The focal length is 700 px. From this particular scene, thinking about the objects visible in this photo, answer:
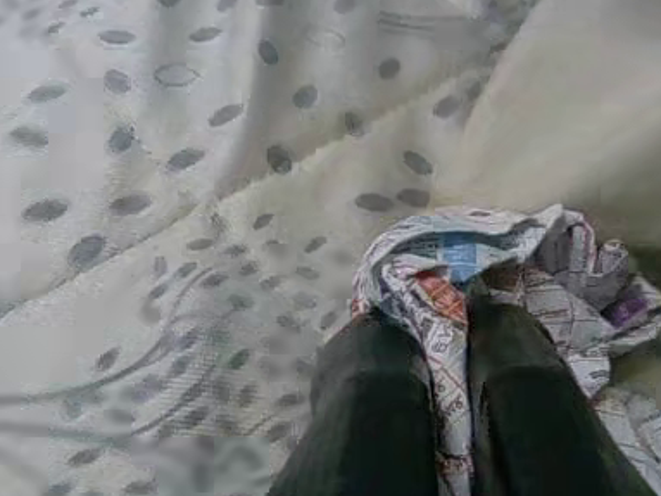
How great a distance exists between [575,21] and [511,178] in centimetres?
3.1

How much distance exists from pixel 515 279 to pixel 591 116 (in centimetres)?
3.0

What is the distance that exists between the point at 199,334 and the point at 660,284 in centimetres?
8.3

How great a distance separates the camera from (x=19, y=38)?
0.174m

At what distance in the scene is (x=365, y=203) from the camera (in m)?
0.146

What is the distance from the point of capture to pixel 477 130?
127mm

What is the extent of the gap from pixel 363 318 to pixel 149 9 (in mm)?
121

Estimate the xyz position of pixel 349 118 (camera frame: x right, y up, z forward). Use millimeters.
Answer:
(5, 29, 163)

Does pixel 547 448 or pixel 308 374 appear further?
pixel 308 374

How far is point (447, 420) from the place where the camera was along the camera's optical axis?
0.073 m

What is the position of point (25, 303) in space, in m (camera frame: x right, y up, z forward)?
(-0.054, -0.010, 0.129)

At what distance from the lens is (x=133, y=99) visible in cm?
16.3

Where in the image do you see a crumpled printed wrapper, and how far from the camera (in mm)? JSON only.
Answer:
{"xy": [553, 289], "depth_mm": 107}

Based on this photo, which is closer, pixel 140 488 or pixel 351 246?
pixel 140 488

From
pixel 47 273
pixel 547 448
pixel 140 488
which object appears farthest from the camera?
pixel 47 273

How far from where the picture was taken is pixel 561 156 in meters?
0.108

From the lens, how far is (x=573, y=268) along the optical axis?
0.367 ft

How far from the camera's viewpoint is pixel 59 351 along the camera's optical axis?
0.123 meters
